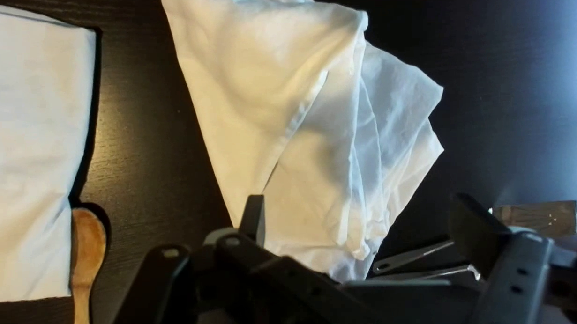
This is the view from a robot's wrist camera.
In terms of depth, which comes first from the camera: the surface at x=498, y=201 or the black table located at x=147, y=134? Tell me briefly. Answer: Looks like the black table located at x=147, y=134.
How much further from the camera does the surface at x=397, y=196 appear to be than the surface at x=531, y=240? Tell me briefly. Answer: Roughly 278 mm.
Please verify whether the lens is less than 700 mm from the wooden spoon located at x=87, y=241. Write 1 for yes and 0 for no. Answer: 1
